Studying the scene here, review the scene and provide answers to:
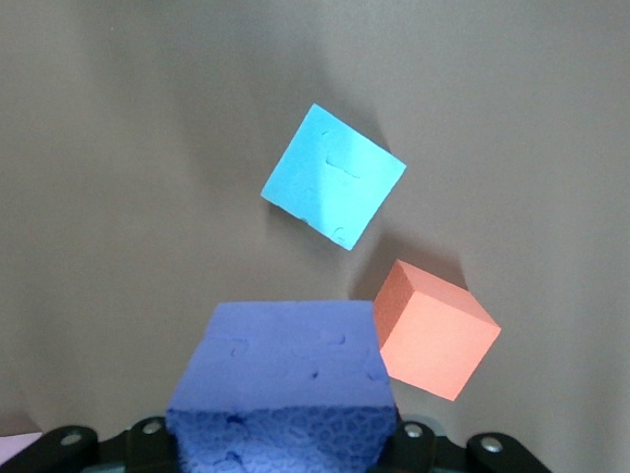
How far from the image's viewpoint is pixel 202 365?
5.08 inches

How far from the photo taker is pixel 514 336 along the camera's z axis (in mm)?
322

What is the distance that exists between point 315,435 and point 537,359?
0.28 m

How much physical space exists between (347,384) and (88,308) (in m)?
0.28

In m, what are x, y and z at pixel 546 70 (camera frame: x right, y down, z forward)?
(0.150, -0.108, 0.271)

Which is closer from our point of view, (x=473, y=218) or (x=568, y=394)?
(x=473, y=218)

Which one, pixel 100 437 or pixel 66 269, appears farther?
pixel 100 437

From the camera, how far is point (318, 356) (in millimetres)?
132

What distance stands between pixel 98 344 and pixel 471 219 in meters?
0.30

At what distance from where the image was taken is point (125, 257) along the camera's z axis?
1.021ft

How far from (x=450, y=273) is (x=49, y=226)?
29.5cm

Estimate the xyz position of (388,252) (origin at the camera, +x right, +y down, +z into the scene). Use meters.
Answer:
(0.054, 0.012, 0.306)

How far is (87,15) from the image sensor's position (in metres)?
0.27

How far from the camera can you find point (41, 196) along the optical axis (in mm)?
300

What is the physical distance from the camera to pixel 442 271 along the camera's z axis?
0.31m

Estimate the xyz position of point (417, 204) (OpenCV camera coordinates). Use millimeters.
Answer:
(73, -22, 297)

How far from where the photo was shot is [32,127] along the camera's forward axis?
287mm

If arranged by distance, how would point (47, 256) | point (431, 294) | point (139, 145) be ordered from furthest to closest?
point (47, 256) → point (139, 145) → point (431, 294)

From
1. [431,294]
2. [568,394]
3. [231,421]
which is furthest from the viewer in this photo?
[568,394]

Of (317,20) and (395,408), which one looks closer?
(395,408)

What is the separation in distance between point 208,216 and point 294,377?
0.662 ft

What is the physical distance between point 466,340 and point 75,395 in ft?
1.02

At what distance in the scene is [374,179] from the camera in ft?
0.77
